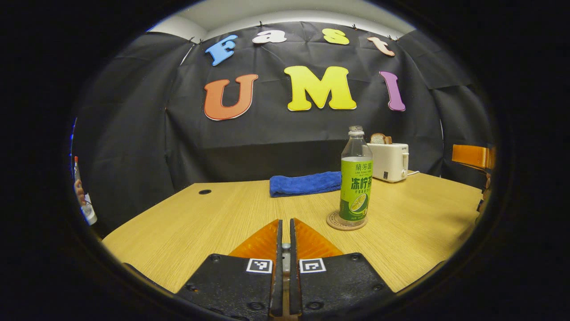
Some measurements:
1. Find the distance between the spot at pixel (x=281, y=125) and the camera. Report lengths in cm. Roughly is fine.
61
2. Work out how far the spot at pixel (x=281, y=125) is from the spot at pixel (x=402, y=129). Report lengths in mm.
672
